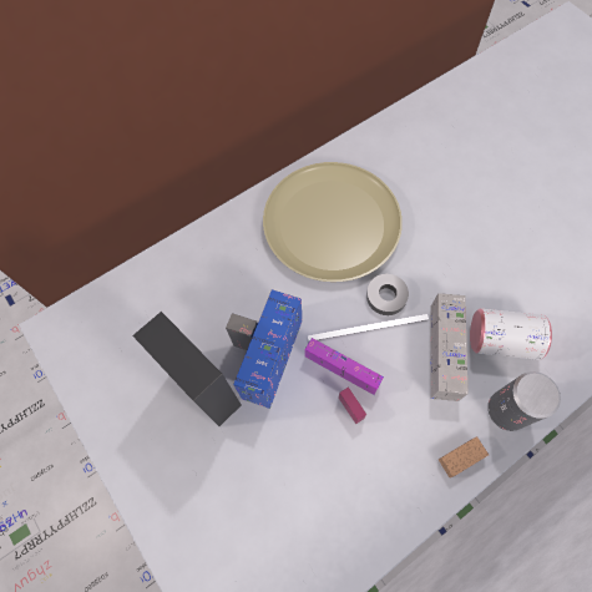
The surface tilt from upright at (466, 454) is 89 degrees.
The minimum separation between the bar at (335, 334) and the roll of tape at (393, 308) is 1 cm.
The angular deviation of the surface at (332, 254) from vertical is 90 degrees.
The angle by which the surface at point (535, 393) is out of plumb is 90 degrees.
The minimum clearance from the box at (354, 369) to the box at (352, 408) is 2 cm.
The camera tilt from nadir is 23 degrees.
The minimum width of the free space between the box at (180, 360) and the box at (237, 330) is 6 cm.
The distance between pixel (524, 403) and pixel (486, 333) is 13 cm.
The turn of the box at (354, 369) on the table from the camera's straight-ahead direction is 56 degrees.
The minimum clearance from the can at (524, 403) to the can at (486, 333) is 5 cm.
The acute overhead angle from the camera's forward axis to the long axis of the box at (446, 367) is 10 degrees.
